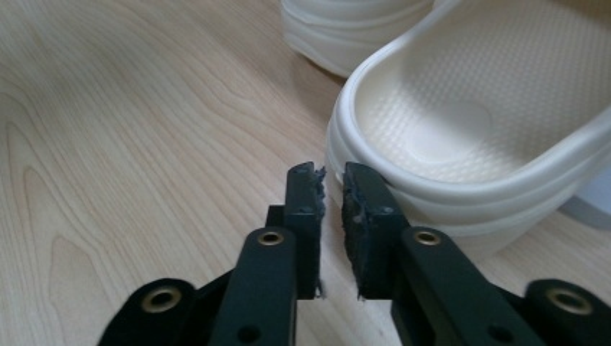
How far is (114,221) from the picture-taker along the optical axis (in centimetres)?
16.6

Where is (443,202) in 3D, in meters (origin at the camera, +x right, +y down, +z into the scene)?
(0.038, 0.008, 0.085)

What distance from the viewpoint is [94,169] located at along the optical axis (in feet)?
0.606

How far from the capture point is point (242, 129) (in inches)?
7.50

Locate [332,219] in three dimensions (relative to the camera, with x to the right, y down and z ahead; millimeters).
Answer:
(13, 23, 154)

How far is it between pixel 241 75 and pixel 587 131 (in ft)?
0.613

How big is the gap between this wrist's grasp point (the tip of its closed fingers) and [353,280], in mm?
51

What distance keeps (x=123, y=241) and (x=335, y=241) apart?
0.108 meters

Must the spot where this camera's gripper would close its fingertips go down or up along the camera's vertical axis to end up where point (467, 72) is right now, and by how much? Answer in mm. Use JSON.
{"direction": "up", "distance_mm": 50}

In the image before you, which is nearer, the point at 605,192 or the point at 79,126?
the point at 605,192

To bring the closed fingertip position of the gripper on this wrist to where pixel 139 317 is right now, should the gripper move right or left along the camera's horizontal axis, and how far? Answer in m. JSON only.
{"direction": "left", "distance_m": 0.037}

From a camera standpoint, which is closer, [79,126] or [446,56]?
[446,56]

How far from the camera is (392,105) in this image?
12.9 centimetres

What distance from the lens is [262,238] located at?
7.1cm

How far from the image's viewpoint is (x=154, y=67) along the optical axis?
8.98 inches

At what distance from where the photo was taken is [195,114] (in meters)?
0.200

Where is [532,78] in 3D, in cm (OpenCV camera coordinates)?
(9.6, -4.0, 13.1)

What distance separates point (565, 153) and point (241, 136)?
0.497 feet

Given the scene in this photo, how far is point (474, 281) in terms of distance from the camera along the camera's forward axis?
2.27 inches

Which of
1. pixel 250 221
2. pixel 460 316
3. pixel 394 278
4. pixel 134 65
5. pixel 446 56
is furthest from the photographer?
pixel 134 65

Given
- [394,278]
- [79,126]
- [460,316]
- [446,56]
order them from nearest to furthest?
[460,316], [394,278], [446,56], [79,126]

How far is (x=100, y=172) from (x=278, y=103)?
0.114 metres

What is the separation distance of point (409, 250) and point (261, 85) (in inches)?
6.62

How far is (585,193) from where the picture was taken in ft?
0.451

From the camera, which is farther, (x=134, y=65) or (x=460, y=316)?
(x=134, y=65)

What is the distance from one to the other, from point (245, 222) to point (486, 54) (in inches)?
5.39

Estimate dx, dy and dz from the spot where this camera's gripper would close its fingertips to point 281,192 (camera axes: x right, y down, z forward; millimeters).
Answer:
(-21, 4, 53)
